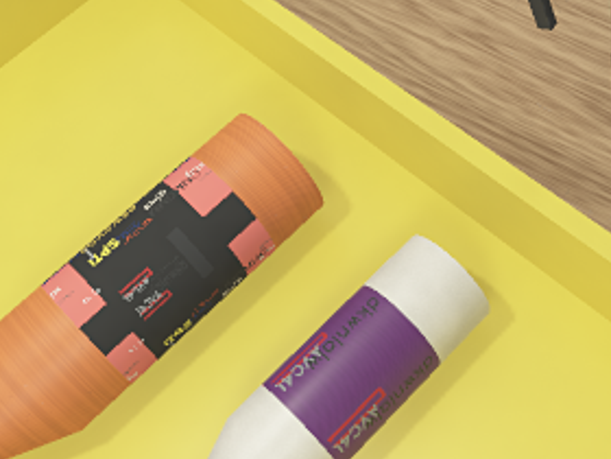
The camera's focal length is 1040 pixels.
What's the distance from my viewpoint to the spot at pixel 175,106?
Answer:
73.3 centimeters.
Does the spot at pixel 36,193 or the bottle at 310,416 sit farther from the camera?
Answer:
The farther one is the spot at pixel 36,193.
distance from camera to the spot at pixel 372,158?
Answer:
The spot at pixel 372,158 sits about 66.8 centimeters away.
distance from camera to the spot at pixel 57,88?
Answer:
It's 77.0 centimeters away.
